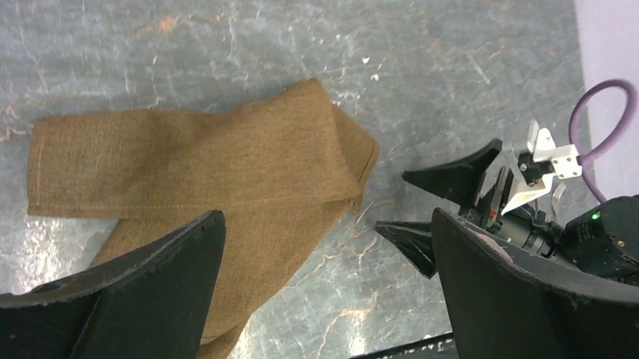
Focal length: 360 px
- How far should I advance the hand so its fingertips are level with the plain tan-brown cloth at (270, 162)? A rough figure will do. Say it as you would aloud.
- twelve centimetres
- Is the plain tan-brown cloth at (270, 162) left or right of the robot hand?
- left
